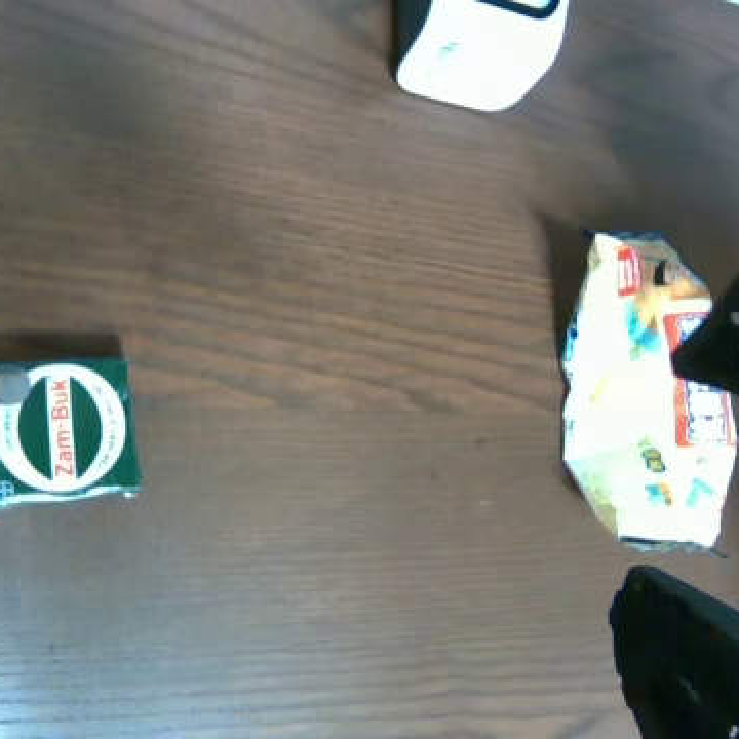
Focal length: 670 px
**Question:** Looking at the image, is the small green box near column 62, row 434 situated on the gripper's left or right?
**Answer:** left

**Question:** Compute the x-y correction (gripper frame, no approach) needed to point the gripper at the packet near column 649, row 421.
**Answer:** right by 8.3 inches, down by 4.9 inches

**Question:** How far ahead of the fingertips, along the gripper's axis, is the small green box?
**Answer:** ~7.1 inches

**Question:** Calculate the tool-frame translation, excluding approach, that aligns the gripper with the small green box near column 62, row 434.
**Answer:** left by 3.9 inches, down by 3.2 inches

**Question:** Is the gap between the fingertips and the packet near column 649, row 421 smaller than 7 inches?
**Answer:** no

